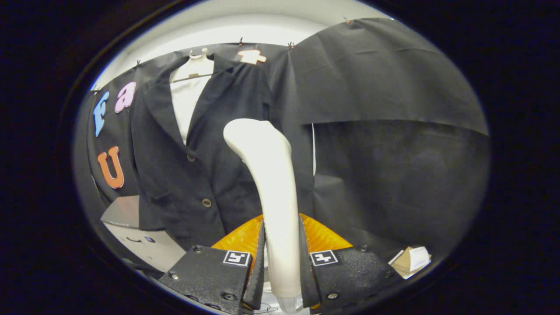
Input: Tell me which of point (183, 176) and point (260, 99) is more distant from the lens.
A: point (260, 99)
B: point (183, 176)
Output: A
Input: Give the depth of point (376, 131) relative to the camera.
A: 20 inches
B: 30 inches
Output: A
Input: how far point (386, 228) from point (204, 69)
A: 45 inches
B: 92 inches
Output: A
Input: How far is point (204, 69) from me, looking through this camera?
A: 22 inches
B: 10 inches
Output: B
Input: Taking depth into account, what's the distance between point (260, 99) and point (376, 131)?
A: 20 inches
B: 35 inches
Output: A
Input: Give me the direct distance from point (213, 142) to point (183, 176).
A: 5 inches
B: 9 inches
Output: A
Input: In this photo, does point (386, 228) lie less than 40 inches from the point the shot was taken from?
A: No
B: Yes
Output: B
